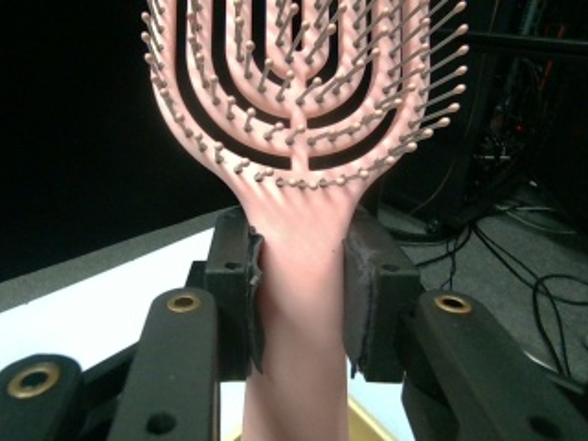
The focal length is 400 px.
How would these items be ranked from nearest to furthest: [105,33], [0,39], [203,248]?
[203,248] → [0,39] → [105,33]

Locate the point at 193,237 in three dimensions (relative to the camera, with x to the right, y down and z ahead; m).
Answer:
(-0.136, 0.024, 0.531)

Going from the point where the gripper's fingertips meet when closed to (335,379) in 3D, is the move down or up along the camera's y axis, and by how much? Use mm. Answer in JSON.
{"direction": "down", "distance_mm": 30}

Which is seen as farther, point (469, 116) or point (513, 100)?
point (513, 100)

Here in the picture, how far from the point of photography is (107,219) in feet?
3.787

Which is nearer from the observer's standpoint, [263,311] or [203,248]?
[263,311]

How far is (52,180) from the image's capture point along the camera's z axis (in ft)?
3.311

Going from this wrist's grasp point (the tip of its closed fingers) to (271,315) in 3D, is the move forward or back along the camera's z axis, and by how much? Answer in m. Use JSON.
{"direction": "back", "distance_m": 0.023}

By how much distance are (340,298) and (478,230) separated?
1750mm

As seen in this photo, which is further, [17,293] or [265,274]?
[17,293]

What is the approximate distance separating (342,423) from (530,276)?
158.3cm

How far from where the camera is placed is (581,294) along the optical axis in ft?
4.536

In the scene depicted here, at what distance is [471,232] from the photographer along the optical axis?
5.499 feet

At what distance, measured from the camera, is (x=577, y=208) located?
1.630 meters

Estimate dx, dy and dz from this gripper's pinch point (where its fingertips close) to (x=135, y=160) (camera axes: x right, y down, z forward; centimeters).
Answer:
(-46.5, -18.2, 102.2)

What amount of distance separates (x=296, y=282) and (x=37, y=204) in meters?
1.150

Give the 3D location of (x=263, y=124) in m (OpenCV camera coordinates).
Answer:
(-0.006, -0.020, 0.081)

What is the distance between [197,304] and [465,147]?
1493mm

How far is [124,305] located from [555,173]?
1810 mm

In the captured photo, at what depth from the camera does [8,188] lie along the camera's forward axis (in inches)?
37.15

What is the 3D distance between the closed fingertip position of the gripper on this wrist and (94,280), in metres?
0.416

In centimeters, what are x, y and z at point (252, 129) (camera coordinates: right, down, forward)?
(-0.8, -1.8, 8.0)

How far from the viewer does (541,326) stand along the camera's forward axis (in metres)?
1.263

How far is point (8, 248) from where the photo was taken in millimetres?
1001

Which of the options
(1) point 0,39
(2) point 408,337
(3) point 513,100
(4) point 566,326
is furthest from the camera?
(3) point 513,100

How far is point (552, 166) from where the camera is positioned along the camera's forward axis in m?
1.730

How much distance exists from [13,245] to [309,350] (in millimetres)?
1193
